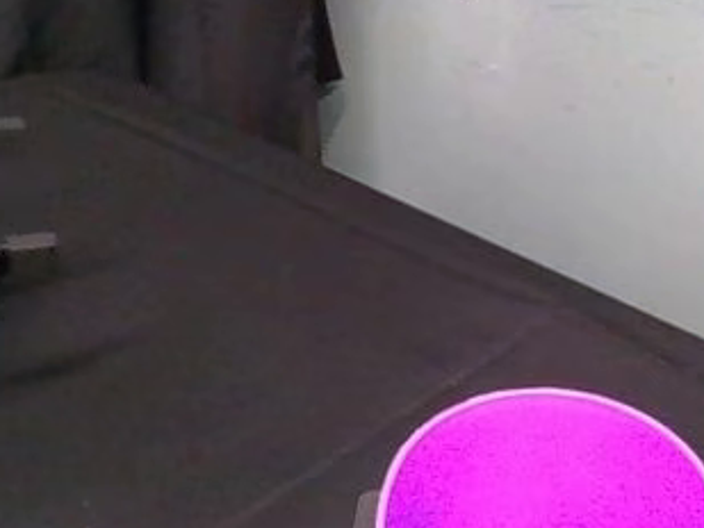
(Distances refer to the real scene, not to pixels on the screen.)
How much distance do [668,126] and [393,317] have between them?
379 mm

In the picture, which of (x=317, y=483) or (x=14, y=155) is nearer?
(x=317, y=483)

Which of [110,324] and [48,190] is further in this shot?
[48,190]

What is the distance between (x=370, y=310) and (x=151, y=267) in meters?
0.140

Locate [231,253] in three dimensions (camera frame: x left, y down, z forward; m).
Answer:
(0.072, -0.006, 0.574)

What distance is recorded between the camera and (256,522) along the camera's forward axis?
0.371m

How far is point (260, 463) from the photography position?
1.323 ft

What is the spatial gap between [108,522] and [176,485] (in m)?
0.031

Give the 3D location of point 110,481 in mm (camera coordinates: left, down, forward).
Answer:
(101, 93, 397)

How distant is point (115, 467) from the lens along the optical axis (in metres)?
0.404

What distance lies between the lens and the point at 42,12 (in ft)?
2.795

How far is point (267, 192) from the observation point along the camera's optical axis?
0.652 metres

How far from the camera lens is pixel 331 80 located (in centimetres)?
101.7

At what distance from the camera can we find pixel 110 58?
904 millimetres

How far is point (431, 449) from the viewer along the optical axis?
0.173 metres

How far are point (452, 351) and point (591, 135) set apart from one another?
0.419 m

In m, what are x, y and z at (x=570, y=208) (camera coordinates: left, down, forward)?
(-0.216, -0.055, 0.867)

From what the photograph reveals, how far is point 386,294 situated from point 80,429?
0.182m

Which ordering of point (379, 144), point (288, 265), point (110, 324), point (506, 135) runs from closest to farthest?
1. point (110, 324)
2. point (288, 265)
3. point (506, 135)
4. point (379, 144)

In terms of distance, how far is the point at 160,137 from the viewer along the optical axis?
743mm

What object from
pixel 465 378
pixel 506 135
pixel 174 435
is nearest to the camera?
pixel 174 435

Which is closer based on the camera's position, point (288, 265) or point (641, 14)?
point (288, 265)

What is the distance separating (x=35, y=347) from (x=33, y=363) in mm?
16
